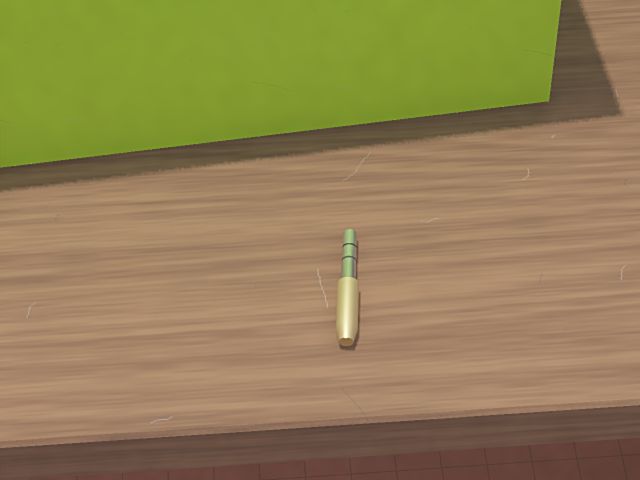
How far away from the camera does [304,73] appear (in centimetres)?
87.1

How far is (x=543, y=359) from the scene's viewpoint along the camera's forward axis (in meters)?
0.81

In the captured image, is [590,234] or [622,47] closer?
[590,234]

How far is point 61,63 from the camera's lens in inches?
33.16

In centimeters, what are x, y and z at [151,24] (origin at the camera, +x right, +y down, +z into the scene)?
(-7.4, -9.4, 83.4)

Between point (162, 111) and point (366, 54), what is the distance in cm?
9.7

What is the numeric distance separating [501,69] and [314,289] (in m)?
0.14

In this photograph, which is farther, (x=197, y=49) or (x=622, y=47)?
(x=622, y=47)

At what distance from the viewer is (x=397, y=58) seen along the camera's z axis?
34.41 inches

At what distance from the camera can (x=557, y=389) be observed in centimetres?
80.3

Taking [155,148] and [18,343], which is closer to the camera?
[18,343]

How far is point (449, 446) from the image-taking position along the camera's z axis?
2.664ft

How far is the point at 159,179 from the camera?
2.895 feet

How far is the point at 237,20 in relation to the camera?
2.756 feet

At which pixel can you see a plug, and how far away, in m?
(347,291), 0.826 m

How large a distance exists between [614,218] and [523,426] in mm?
117

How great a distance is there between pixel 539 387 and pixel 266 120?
0.19 meters

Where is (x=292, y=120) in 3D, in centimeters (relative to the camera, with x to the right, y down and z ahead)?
(-1.3, -5.6, 89.3)
